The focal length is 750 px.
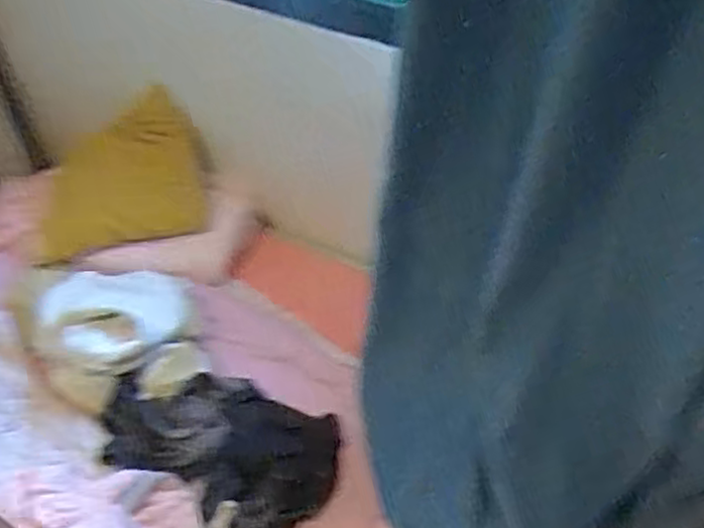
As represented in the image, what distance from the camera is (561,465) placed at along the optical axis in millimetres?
1173

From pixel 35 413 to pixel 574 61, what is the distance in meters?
1.19

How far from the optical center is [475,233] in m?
1.20

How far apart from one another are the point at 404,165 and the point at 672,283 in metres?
0.45

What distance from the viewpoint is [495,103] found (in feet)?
3.36

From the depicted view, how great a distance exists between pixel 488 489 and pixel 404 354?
274 millimetres

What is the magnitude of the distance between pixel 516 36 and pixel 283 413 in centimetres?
84.9

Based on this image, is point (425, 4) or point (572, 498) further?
point (572, 498)

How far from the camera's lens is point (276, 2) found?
5.186 feet

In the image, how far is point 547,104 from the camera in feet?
3.26

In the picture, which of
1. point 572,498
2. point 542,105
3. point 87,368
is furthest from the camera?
point 87,368

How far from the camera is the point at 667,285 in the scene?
1.07m

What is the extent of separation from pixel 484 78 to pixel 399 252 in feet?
1.32

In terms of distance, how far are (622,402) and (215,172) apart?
4.138ft

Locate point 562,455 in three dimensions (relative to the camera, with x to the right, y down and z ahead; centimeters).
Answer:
(33.1, 30.2, 116.9)

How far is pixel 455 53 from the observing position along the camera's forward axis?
1.04 m

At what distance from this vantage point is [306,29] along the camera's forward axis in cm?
153.1

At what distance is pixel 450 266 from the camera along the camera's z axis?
1.26m

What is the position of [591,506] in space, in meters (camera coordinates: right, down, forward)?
(0.379, 0.384, 1.174)

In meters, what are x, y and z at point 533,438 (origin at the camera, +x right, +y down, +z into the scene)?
(0.288, 0.278, 1.184)

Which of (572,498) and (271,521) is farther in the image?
(271,521)

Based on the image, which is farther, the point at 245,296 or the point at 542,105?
the point at 245,296

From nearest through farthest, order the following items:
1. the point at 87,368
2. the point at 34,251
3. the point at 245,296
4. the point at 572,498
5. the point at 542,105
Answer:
the point at 542,105, the point at 572,498, the point at 87,368, the point at 245,296, the point at 34,251
